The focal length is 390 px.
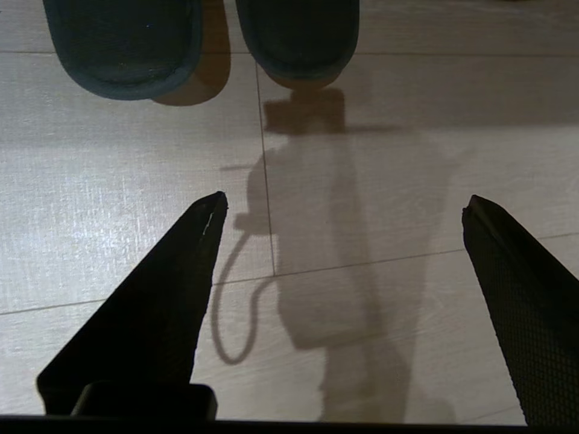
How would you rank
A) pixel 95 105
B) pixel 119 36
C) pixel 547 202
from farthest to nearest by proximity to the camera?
pixel 547 202 > pixel 95 105 > pixel 119 36

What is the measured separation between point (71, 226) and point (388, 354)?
0.320m

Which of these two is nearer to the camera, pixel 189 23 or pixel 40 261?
pixel 189 23

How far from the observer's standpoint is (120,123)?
1.089 ft

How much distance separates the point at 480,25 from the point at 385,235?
23.5cm

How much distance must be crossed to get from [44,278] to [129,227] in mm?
77

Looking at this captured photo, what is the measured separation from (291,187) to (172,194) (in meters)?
0.105

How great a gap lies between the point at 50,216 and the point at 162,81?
17.1cm

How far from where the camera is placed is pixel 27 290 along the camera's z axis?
1.074ft

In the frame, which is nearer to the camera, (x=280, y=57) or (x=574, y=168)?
(x=280, y=57)

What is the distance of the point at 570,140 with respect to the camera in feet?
1.387

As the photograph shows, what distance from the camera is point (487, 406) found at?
0.434 m

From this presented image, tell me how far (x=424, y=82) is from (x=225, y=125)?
0.200m

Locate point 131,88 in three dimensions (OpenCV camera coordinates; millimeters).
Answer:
(-91, -74, 232)

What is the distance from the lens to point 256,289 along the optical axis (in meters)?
0.368

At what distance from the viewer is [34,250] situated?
1.071ft

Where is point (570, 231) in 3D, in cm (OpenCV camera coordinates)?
(32.7, 1.7, 43.4)

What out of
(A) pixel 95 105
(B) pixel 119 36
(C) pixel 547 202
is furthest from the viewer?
(C) pixel 547 202

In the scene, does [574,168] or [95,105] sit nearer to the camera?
[95,105]

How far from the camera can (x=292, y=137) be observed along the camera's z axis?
36.2 cm

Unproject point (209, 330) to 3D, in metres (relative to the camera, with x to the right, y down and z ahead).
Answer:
(-0.073, 0.104, 0.362)

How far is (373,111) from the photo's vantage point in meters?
0.375

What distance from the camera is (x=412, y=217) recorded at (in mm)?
393
